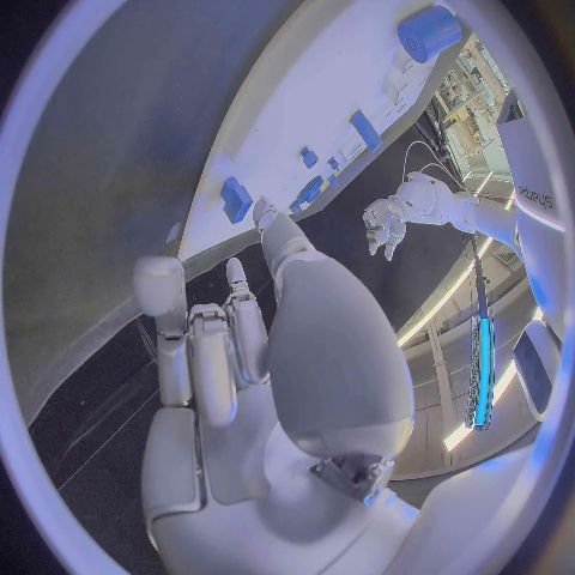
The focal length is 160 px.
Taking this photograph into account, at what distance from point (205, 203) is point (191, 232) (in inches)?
1.30

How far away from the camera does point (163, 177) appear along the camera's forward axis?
0.072 metres

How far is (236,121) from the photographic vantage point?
2.80 inches

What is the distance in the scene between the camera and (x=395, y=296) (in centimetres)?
112.9

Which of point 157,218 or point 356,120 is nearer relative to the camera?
point 157,218

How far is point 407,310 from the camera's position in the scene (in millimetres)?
1127

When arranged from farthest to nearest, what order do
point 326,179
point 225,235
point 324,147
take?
point 326,179 > point 225,235 > point 324,147

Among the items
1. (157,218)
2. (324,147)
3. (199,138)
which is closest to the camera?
(199,138)

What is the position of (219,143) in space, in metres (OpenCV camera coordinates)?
(-0.039, -0.071, 0.080)

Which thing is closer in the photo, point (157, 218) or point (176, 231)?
point (157, 218)

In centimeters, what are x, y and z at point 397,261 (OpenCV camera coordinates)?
(89.8, -16.0, 107.5)

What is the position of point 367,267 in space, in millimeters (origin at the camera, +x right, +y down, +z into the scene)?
(642, -119, 1126)

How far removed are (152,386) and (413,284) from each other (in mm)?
1736

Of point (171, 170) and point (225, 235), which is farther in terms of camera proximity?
point (225, 235)

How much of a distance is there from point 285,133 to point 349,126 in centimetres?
10.6

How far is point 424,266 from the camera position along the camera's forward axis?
3.394ft

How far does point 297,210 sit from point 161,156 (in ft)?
0.898

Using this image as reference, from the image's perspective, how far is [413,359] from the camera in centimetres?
219.6

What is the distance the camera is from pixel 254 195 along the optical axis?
16.9cm

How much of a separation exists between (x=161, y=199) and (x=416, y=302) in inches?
62.76

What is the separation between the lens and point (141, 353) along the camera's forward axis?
453mm

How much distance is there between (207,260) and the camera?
23.3 cm

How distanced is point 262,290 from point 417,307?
128.8 cm
